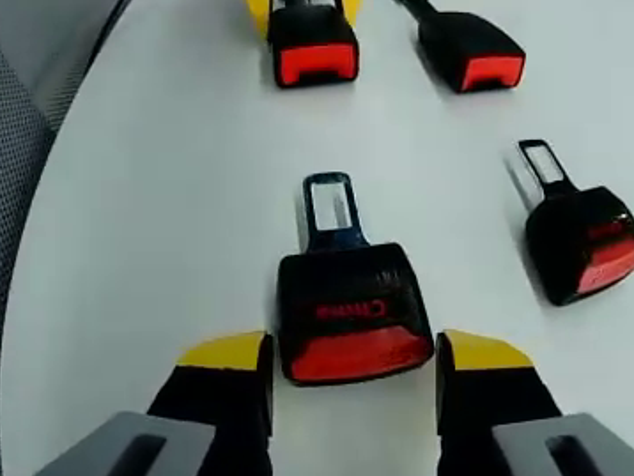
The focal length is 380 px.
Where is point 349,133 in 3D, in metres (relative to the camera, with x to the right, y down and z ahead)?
(0.018, -0.056, 0.197)

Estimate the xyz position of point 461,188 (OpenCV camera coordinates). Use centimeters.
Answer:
(7.2, -2.4, 17.7)

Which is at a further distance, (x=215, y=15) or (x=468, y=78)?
(x=215, y=15)

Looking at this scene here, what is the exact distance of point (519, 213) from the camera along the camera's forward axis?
0.169 metres

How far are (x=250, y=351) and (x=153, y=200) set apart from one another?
0.112 meters

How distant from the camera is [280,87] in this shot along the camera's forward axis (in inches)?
8.43

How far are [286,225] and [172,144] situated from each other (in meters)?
0.085

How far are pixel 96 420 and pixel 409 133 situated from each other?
21.0 centimetres

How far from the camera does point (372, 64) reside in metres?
0.230

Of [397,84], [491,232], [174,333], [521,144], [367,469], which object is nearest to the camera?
[367,469]

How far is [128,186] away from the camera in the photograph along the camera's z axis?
0.593 ft

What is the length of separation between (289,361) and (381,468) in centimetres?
5.4

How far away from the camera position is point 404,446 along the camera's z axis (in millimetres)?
121

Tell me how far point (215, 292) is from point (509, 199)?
0.482ft

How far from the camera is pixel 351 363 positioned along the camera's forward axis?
4.49 inches

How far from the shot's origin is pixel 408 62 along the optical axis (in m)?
0.232

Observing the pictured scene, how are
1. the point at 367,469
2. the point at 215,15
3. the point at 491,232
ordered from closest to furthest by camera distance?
the point at 367,469 → the point at 491,232 → the point at 215,15

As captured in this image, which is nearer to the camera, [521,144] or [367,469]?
[367,469]

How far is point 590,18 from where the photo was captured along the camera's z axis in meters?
0.296

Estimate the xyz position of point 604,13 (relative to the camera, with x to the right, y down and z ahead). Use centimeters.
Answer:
(36.8, -27.1, 30.9)

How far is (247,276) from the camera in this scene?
157mm

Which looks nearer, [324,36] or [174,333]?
[174,333]

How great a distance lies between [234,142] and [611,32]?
16.93 inches
